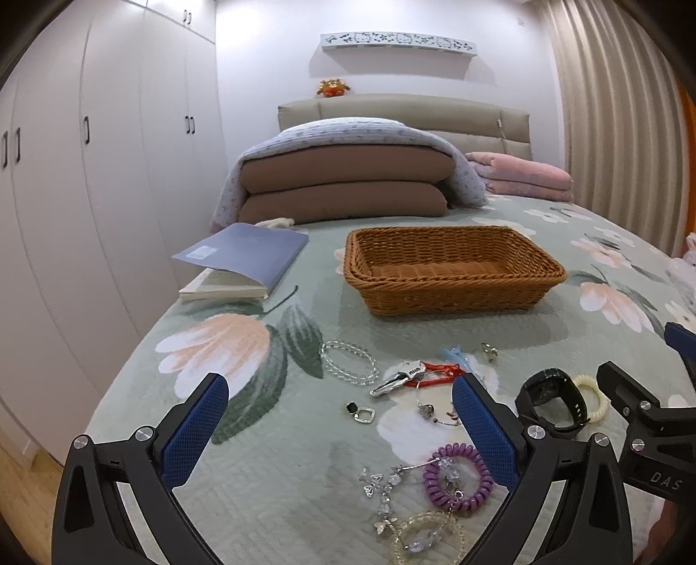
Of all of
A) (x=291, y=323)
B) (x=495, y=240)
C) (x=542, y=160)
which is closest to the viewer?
(x=291, y=323)

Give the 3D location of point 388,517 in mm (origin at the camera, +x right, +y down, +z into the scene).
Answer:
(30, 142, 129)

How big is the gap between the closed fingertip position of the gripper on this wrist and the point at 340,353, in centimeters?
14.7

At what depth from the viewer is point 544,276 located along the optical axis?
0.252 m

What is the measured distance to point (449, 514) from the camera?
0.399 ft

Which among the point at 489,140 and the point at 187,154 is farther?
the point at 489,140

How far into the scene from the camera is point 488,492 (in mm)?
126

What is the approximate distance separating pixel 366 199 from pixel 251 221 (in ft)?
1.105

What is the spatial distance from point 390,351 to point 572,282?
377 mm

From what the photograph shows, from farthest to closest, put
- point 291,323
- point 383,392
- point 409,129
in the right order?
point 409,129 > point 291,323 > point 383,392

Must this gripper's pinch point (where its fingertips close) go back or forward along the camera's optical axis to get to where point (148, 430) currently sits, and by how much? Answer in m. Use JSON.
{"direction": "back", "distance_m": 0.069}

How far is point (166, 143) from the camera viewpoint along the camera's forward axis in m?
1.076

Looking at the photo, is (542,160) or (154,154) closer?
(154,154)

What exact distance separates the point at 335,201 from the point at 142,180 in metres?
1.022

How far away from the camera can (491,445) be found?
69 millimetres

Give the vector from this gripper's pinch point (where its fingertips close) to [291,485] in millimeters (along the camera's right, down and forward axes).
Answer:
(-36, 99, 24)

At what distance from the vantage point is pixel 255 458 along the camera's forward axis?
174 mm

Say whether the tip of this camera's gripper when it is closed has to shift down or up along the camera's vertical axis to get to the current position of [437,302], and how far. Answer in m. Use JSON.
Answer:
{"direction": "up", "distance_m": 0.029}

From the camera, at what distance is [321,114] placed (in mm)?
1499

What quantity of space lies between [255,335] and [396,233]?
0.266 m

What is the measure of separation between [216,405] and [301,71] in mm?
2227

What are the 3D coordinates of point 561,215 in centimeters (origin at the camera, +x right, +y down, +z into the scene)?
(92.6, -34.9, 81.6)

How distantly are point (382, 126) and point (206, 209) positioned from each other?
55.07 inches

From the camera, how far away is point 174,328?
1.124 ft

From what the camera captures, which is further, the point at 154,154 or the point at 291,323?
the point at 154,154

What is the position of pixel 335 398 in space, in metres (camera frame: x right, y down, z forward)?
(-0.006, 0.089, 0.225)

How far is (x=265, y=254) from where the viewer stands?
468mm
